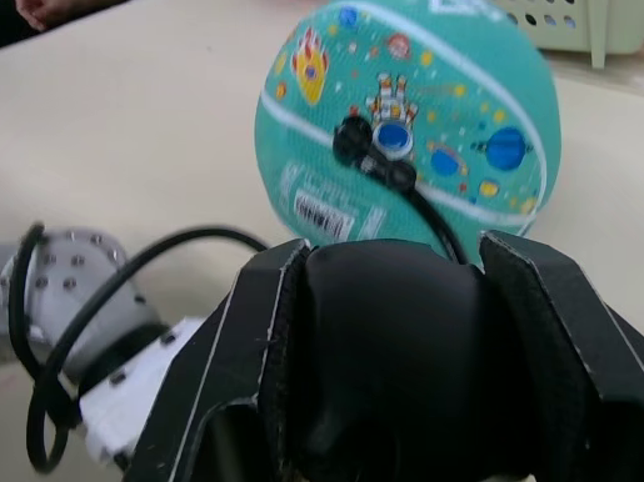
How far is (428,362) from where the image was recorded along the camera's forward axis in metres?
0.069

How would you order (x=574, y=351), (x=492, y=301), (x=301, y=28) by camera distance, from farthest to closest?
(x=301, y=28)
(x=492, y=301)
(x=574, y=351)

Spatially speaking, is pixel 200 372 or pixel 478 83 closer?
pixel 200 372

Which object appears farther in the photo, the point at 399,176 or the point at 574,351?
the point at 399,176

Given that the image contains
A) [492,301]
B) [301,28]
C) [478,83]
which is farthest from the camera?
[301,28]

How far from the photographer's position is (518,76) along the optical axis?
0.219 m

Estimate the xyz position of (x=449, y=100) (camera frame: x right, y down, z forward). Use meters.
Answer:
(0.057, -0.063, 0.215)

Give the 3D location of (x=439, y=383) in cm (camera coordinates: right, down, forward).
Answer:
(1.6, 2.0, 6.7)

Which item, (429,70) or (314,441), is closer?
(314,441)

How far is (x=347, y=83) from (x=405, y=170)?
0.051 meters

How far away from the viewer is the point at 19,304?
0.738 ft

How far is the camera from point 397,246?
3.47 inches

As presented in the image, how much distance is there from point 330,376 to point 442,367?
0.016m

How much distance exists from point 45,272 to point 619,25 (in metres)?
0.491

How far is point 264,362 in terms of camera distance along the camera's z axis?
0.061m

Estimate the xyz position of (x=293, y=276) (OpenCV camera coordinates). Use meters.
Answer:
(-0.005, 0.006, 0.081)

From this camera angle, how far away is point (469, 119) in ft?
0.704

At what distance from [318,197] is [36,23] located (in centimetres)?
113.1

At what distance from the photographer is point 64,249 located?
9.62 inches

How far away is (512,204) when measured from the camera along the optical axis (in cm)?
22.8

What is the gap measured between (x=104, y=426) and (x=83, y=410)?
12mm

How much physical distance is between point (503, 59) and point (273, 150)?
0.120 meters

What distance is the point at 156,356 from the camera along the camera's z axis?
19.2 centimetres
